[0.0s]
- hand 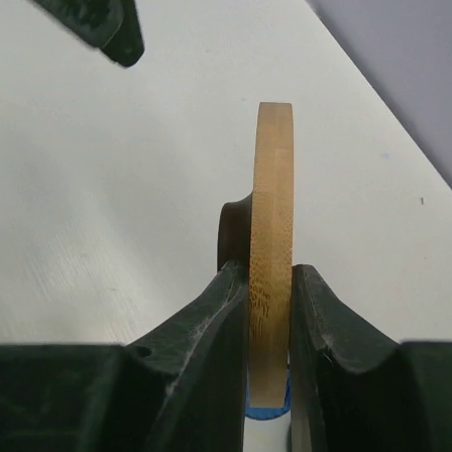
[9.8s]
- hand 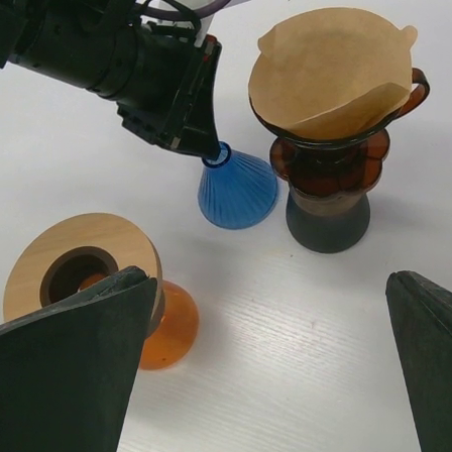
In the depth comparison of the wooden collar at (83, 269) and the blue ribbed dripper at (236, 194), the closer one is the wooden collar.
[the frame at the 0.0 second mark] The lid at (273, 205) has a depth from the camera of 12.5 cm.
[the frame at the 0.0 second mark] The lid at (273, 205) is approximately 1.1 cm in width.
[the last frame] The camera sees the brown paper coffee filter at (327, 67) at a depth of 32.1 cm.
